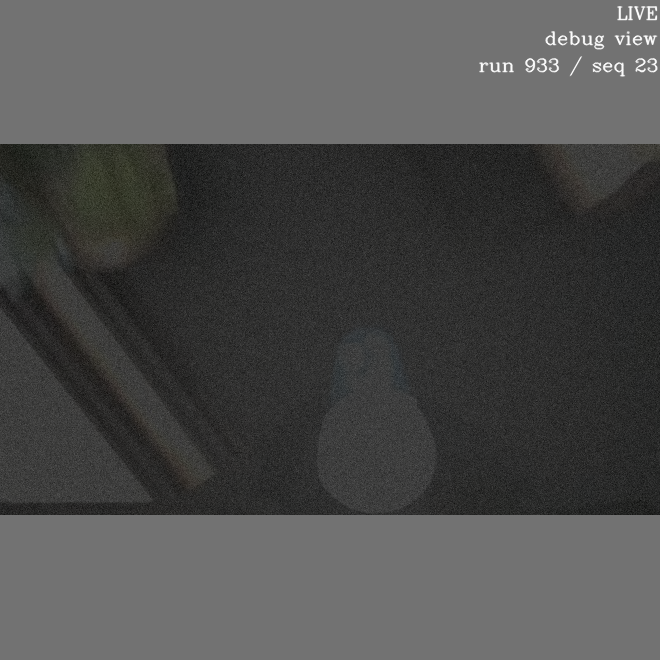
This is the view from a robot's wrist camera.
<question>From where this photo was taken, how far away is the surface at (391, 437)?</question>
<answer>3.3 inches.</answer>
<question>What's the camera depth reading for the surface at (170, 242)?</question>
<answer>12.0 inches.</answer>
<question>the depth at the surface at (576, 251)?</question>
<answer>11.5 inches.</answer>
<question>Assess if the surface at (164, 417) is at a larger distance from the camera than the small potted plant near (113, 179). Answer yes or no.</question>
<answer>Yes.</answer>
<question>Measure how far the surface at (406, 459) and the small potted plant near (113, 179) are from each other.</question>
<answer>8.7 inches.</answer>
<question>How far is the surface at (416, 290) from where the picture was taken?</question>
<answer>11.9 inches.</answer>
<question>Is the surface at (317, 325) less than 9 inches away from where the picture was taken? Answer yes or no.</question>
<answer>No.</answer>
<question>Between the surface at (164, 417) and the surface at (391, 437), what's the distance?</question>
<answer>10.4 inches.</answer>
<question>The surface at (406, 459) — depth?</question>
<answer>3.3 inches.</answer>
